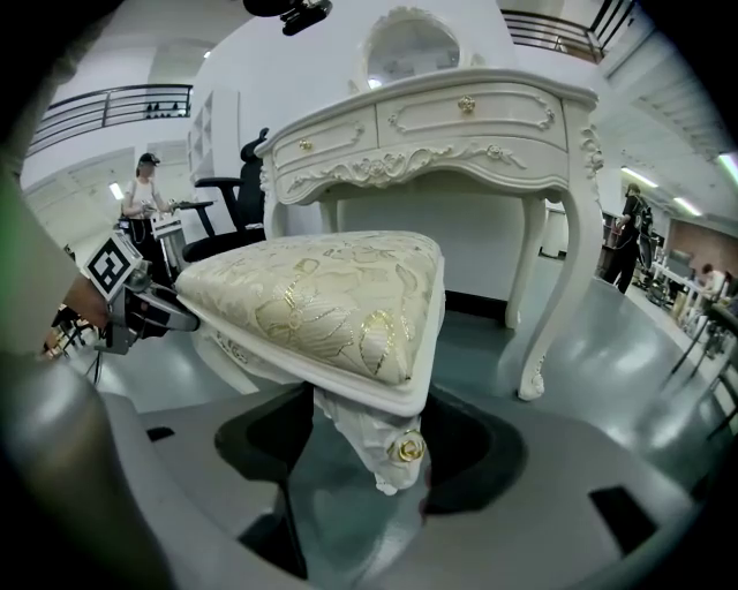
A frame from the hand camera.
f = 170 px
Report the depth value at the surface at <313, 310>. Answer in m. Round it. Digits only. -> 0.08
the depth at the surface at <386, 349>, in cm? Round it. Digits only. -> 7
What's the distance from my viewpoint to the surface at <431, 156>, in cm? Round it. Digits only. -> 28
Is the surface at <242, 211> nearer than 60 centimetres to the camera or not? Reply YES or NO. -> NO.
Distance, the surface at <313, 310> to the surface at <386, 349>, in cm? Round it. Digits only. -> 4
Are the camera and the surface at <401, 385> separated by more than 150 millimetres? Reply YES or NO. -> NO.
